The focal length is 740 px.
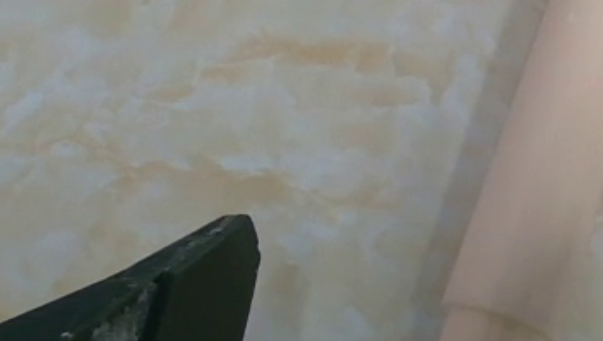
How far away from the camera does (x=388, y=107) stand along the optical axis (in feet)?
0.787

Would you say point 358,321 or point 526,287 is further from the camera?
point 358,321

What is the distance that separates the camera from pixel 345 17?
258 mm

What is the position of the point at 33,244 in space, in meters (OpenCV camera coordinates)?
(-0.079, 0.022, 0.246)

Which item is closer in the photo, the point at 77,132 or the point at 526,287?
the point at 526,287

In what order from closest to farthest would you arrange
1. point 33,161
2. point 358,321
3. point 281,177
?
point 358,321 < point 281,177 < point 33,161

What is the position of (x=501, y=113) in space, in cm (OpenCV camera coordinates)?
(6.4, -1.8, 23.0)

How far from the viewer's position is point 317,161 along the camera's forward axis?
237 millimetres

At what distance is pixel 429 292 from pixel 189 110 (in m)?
0.100

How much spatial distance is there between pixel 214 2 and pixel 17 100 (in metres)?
0.072

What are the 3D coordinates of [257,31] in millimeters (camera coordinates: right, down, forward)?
(-14, -48, 263)

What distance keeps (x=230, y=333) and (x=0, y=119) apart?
158 millimetres

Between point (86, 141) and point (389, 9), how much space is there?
4.27 inches

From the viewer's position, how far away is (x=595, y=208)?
0.629 ft

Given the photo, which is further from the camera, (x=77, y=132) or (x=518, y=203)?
(x=77, y=132)

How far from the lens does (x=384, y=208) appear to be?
0.740 ft

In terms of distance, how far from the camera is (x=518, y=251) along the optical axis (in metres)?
0.185

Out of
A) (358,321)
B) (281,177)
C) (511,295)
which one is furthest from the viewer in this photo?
(281,177)

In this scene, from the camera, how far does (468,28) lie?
246mm

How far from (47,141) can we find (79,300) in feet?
0.539

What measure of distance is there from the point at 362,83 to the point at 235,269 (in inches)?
4.56

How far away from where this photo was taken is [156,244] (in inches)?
9.36

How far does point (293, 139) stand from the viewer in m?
0.242
